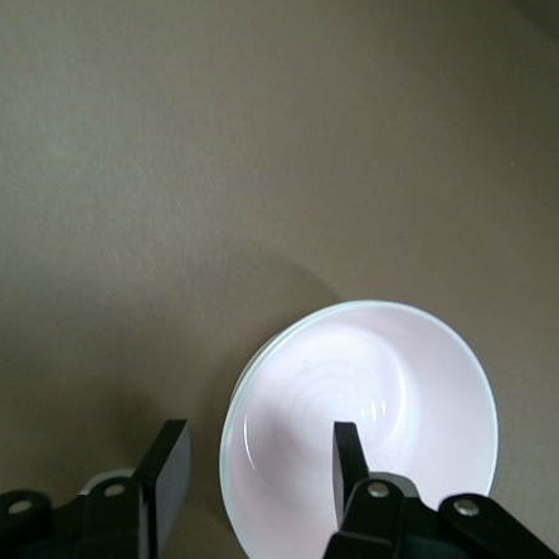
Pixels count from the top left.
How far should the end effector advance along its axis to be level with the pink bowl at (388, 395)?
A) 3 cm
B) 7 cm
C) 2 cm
B) 7 cm
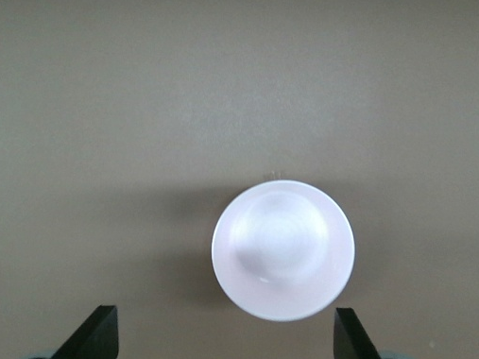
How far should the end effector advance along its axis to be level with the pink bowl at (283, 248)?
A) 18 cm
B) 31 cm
A) 18 cm
